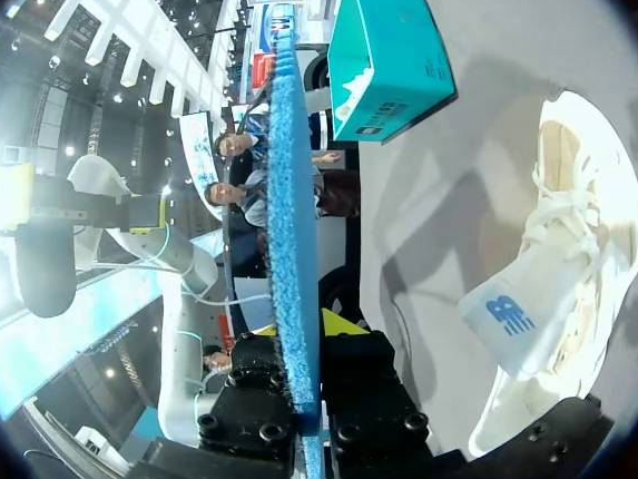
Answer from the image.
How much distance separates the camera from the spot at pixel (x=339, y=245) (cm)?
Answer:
268cm, roughly.
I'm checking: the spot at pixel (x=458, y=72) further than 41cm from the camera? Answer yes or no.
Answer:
no
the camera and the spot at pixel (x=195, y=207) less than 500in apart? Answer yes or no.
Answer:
yes
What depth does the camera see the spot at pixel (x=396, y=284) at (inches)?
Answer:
I'd estimate 23in.
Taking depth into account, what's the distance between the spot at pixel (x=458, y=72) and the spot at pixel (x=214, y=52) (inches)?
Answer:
Close to 332in.
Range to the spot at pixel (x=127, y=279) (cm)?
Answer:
It's 396cm away.
